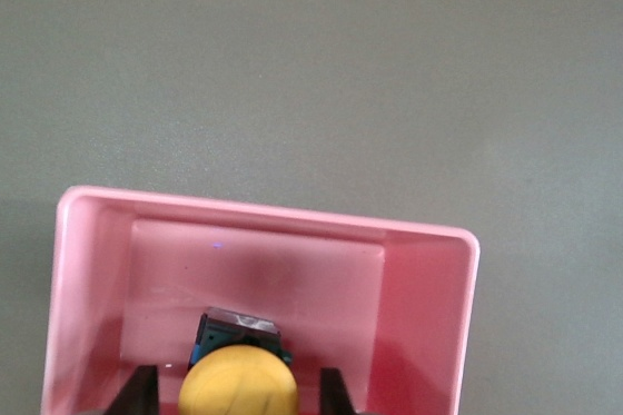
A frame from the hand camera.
What three-part shift, in the hand's frame, reaches the box @ column 90, row 298, in centimeters?
Left by 5.6 cm / up by 3.5 cm / forward by 0.2 cm
What's the camera's distance to the button @ column 238, row 406, in centimeters?
~13.4 cm
